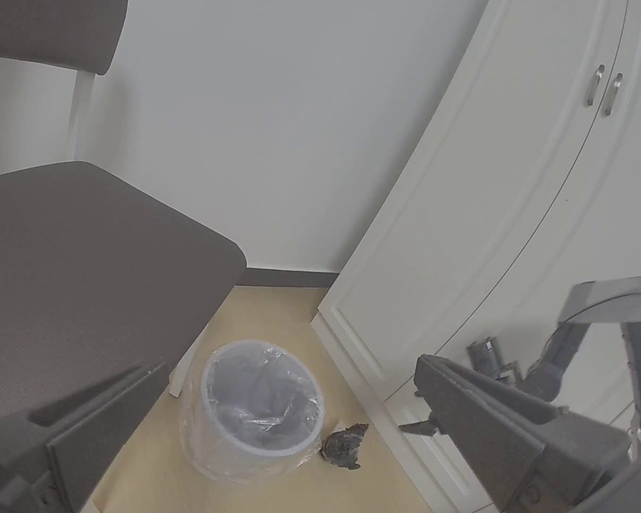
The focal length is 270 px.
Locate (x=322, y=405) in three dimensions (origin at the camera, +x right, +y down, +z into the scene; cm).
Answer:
(0.8, 27.9, 48.7)

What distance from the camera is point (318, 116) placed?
0.750 meters

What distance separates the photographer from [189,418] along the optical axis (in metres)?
0.411

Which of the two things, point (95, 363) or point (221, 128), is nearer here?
point (95, 363)

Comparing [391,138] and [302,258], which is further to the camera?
[302,258]

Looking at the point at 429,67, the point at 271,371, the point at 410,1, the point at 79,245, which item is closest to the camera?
the point at 79,245

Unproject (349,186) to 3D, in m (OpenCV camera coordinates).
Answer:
(0.110, -0.257, 0.999)

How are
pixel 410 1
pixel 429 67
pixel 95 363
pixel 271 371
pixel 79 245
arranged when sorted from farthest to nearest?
pixel 429 67 → pixel 410 1 → pixel 271 371 → pixel 79 245 → pixel 95 363

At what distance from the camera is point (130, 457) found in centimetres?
40.0

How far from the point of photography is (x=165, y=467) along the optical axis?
426mm

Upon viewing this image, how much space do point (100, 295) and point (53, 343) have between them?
2.65 inches

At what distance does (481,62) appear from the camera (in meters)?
0.585

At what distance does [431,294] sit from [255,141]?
62.7 centimetres

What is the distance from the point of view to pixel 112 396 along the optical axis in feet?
0.195

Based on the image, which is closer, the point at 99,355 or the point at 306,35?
the point at 99,355

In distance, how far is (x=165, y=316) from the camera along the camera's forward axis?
0.233 m

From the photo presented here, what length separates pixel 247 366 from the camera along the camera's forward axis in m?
0.515

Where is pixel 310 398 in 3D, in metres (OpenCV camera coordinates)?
(-0.014, 0.265, 0.485)

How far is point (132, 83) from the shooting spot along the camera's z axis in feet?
1.466

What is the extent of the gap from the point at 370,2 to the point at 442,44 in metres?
0.364

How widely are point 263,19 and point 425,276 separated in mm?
766

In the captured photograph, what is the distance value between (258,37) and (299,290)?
951mm

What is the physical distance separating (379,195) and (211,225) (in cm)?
67.8
